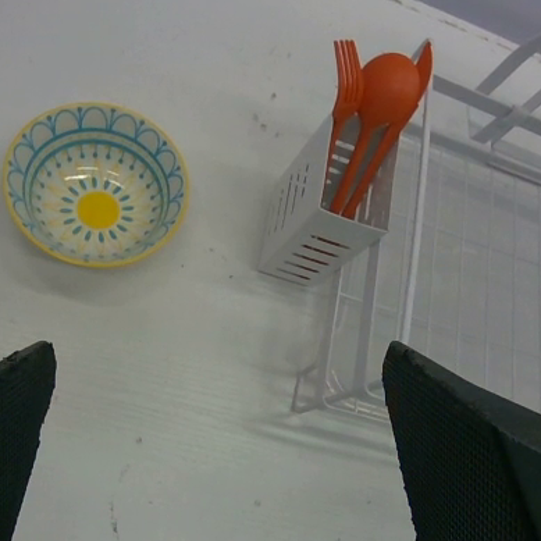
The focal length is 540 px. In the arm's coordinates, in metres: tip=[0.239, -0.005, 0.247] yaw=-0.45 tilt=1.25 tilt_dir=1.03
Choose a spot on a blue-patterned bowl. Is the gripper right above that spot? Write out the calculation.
Blue-patterned bowl: pixel (92, 175)
Where the gripper would land: (127, 459)
Error right in the picture ≈ -0.044 m
Error up in the picture ≈ 0.199 m
Picture right, in the arm's axes = (cos(yaw), sin(yaw)) = (cos(-0.45), sin(-0.45)) = (0.900, -0.435)
Picture up, in the arm's axes = (-sin(yaw), cos(yaw)) = (0.435, 0.900)
Move = error right × picture right + error up × picture up = -0.044 × (0.900, -0.435) + 0.199 × (0.435, 0.900) = (0.047, 0.198) m
Goal = tip + move = (0.239, -0.005) + (0.047, 0.198) = (0.286, 0.193) m
Distance to move = √(0.047² + 0.198²) = 0.204 m
Lined up (within 0.02 m)? 0.204 ≥ 0.02, so no
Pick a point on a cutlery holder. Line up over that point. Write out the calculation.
Cutlery holder: pixel (309, 244)
Where the gripper would land: (127, 459)
Error right in the picture ≈ 0.102 m
Error up in the picture ≈ 0.135 m
Picture right, in the arm's axes = (cos(yaw), sin(yaw)) = (cos(-0.45), sin(-0.45)) = (0.900, -0.435)
Picture up, in the arm's axes = (-sin(yaw), cos(yaw)) = (0.435, 0.900)
Move = error right × picture right + error up × picture up = 0.102 × (0.900, -0.435) + 0.135 × (0.435, 0.900) = (0.151, 0.077) m
Goal = tip + move = (0.239, -0.005) + (0.151, 0.077) = (0.390, 0.072) m
Distance to move = √(0.151² + 0.077²) = 0.169 m
Lined up already (within 0.02 m)? 0.169 ≥ 0.02, so no
